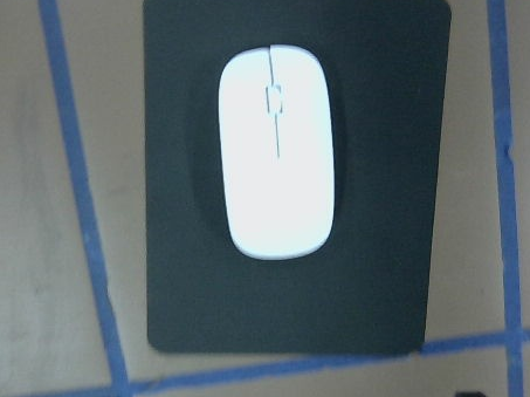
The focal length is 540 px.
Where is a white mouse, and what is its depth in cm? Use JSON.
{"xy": [274, 105], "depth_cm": 29.5}
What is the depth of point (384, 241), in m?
0.33
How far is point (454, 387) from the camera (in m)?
0.35
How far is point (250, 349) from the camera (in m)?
0.34
